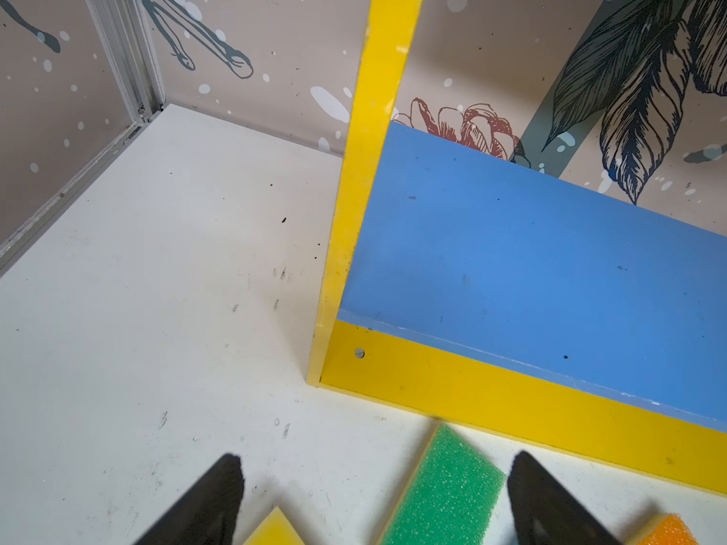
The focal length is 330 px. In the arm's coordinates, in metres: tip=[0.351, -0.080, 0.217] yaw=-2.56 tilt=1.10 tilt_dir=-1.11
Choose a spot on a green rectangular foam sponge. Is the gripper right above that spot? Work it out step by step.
Green rectangular foam sponge: pixel (438, 503)
Where the gripper would land: (309, 507)
Offset right in the image ≈ 0.101 m
Offset up in the image ≈ 0.002 m
Image right, in the arm's axes = (cos(yaw), sin(yaw)) = (cos(-2.56), sin(-2.56)) = (-0.836, -0.549)
Image up, in the arm's axes = (-sin(yaw), cos(yaw)) = (0.549, -0.836)
Move = offset right × image right + offset up × image up = 0.101 × (-0.836, -0.549) + 0.002 × (0.549, -0.836) = (-0.083, -0.057) m
Goal = tip + move = (0.351, -0.080) + (-0.083, -0.057) = (0.268, -0.137) m
Distance to move = √((-0.083)² + (-0.057)²) = 0.101 m
Lined up (within 0.02 m)? 0.101 ≥ 0.02, so no
